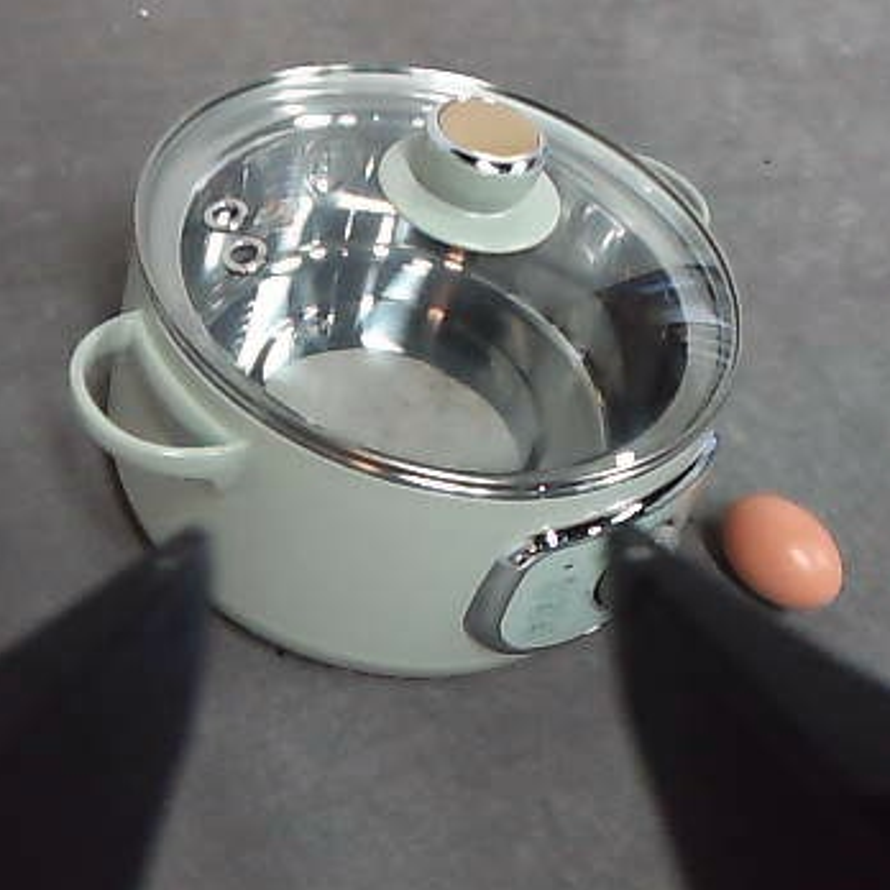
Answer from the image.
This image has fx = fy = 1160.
> Looking at the sage-green pot, how wide is it? Reply in plain English.
Around 22.0cm across.
> How far back from the lens is the small brown-orange egg? Reply in plain English.
About 51.4cm.
> Tell me the distance between the small brown-orange egg at (783, 553) and the sage-green pot at (336, 569). Reply in plain English.
Close to 22.5cm.
> how far away is the sage-green pot from the camera in this shot
Reply in plain English.
Its depth is about 39.5cm.
